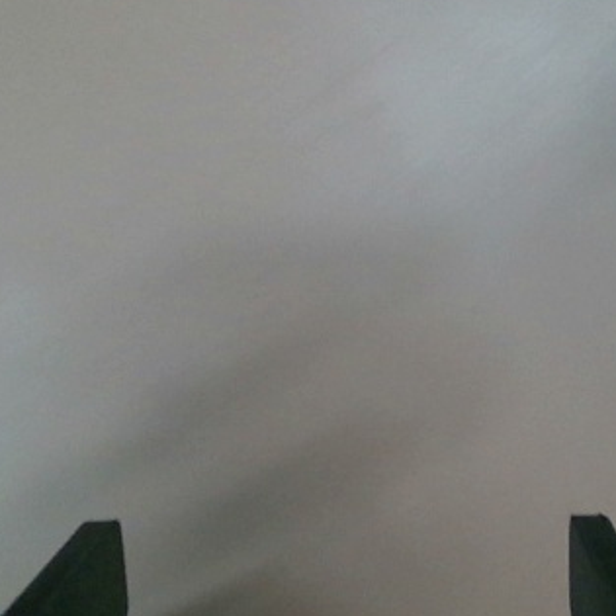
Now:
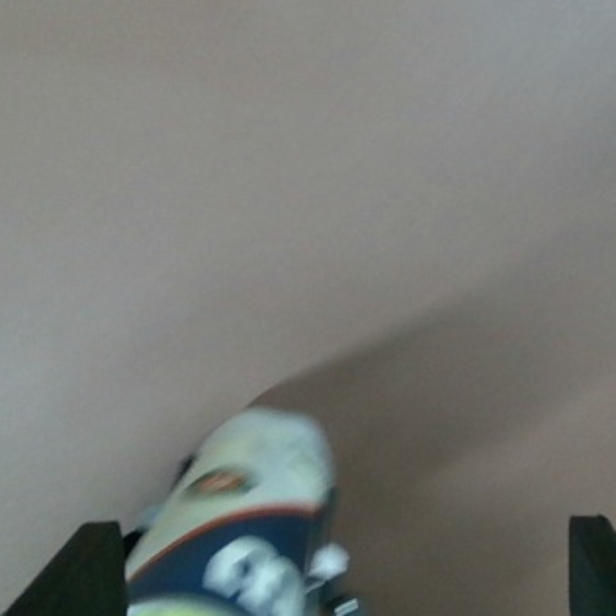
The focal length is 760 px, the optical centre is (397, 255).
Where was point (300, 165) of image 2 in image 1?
[38, 474]
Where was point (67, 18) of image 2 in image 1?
out of view
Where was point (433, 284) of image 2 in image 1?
[172, 594]
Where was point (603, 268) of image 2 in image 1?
[344, 585]
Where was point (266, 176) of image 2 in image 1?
[3, 484]
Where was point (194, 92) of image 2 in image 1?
out of view
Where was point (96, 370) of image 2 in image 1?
out of view
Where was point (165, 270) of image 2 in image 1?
out of view
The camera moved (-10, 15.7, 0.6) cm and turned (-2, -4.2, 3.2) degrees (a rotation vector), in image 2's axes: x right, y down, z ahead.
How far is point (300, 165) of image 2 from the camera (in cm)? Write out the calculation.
Same point in image 1: (38, 474)
Lens distortion: small
Without the rotation = (38, 474) rotated by (2, 4.2, -3.2) degrees = (118, 457)
Parallax in y = 457 − 165 = 292 px
Pixels from centre = 457 − 255 = 202 px
Depth = (focal length × move down − pixels from centre × move ahead) / parallax = (760 × 15.7 − 202 × 0.6) / 292 = (11932 − 121.2) / 292 = 11810.8 / 292 = 40.4 cm
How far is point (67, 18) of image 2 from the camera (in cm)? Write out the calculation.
Same point in image 1: out of view, so can't triangulate
Estimated depth ≈ 39.1 cm
